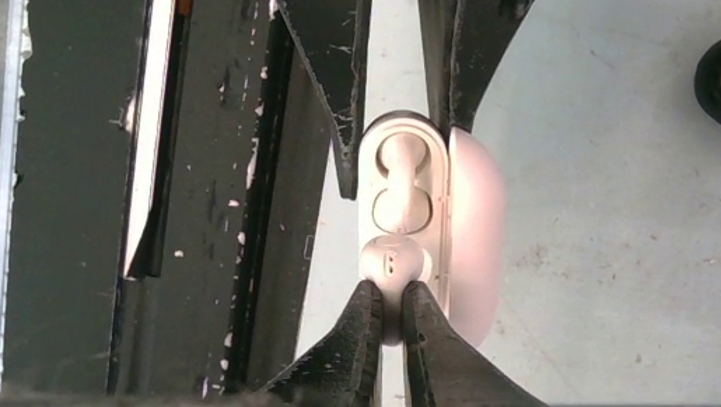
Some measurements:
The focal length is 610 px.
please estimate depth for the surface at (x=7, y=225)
Around 31.3 cm.
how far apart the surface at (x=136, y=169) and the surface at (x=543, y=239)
roughly 20.0 cm
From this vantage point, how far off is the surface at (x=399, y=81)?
I'd say 28.2 cm.
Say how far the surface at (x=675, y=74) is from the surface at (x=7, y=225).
33.1 cm
